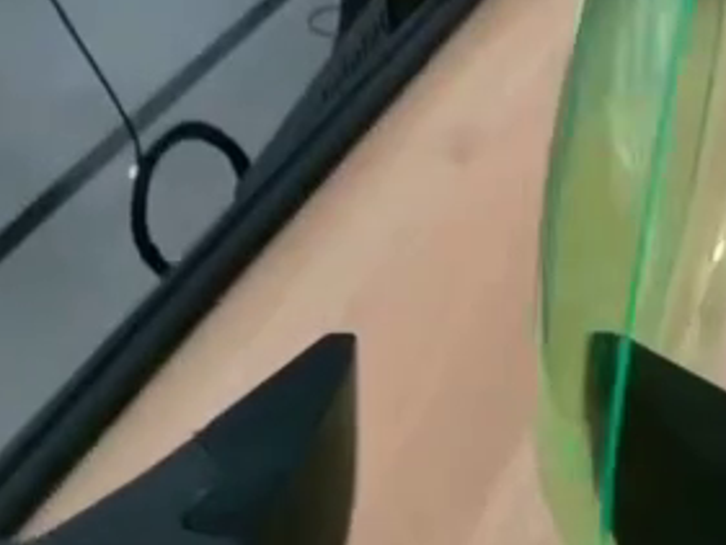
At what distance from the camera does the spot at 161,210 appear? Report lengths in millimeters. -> Looks like 1570 mm.
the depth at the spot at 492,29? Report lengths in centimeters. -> Its depth is about 51.1 cm.
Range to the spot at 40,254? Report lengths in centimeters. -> Roughly 174.4 cm from the viewpoint.
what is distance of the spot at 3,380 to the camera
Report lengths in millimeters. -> Its depth is about 1545 mm.
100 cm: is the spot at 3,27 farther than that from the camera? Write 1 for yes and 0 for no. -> 1
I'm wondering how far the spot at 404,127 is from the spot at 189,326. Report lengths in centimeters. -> Estimated: 16.4 cm.
